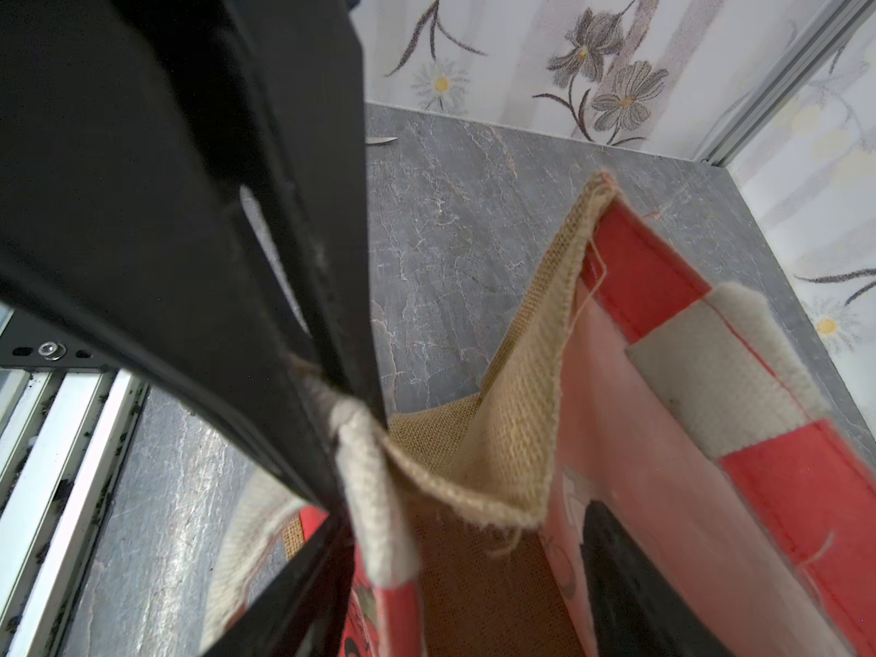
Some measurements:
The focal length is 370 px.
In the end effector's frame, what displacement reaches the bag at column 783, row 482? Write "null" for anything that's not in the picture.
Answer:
3.3 inches right, 0.3 inches up, 0.3 inches forward.
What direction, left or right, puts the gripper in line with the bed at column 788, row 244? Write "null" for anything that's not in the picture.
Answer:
null
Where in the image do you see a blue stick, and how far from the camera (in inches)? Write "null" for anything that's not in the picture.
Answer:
null
